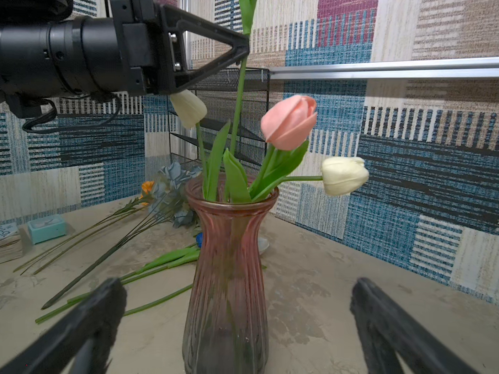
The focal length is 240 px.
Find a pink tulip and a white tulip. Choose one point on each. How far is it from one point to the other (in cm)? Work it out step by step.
Pink tulip: at (287, 122), depth ≈ 16.6 cm
White tulip: at (344, 171), depth ≈ 22.2 cm
Gap across the image ≈ 7.3 cm
Depth gap = 22.2 − 16.6 = 5.6 cm
Distance = √(gap across the image² + depth gap²) = √(7.3² + 5.6²) = 9.2 cm
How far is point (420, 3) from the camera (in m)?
0.462
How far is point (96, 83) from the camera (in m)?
0.198
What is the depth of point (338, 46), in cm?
57.0
